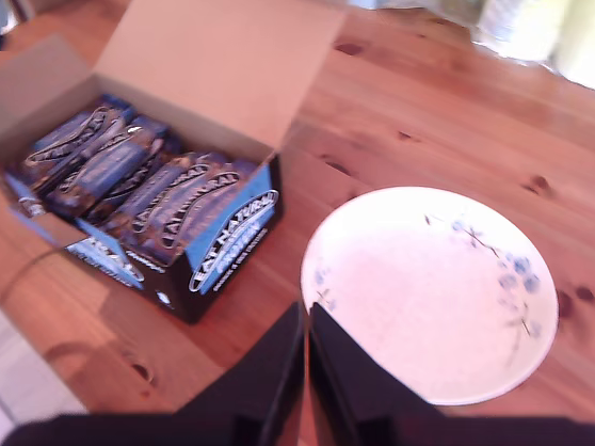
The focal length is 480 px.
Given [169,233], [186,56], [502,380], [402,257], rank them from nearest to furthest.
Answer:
[502,380], [169,233], [402,257], [186,56]

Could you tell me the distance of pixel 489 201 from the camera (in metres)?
0.48

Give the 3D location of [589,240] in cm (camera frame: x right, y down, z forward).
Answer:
(26.5, 1.6, 44.1)

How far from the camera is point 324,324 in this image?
11.5cm

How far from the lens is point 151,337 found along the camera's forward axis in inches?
15.72

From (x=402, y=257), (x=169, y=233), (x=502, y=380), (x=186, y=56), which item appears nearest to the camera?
(x=502, y=380)

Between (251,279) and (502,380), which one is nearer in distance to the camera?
(502,380)

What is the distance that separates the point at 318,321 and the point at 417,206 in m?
0.34

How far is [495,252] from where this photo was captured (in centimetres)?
41.6

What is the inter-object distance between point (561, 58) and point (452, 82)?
135mm

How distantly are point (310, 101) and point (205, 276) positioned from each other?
0.30 meters

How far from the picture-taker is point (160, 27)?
482 mm

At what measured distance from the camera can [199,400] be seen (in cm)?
8.3

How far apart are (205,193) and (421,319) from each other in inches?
8.15

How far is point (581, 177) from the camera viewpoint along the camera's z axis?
1.606 feet

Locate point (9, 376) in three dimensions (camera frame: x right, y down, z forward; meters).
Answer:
(-0.227, 0.120, 0.383)

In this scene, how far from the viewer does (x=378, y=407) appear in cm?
8.0

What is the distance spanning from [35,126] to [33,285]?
0.499 ft

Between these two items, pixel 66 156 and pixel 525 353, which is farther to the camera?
pixel 66 156

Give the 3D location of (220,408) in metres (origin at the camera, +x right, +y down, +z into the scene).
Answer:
(-0.013, 0.030, 0.080)

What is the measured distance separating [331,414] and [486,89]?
0.58 m

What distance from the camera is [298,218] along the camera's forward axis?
47.3 centimetres

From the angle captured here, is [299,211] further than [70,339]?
Yes
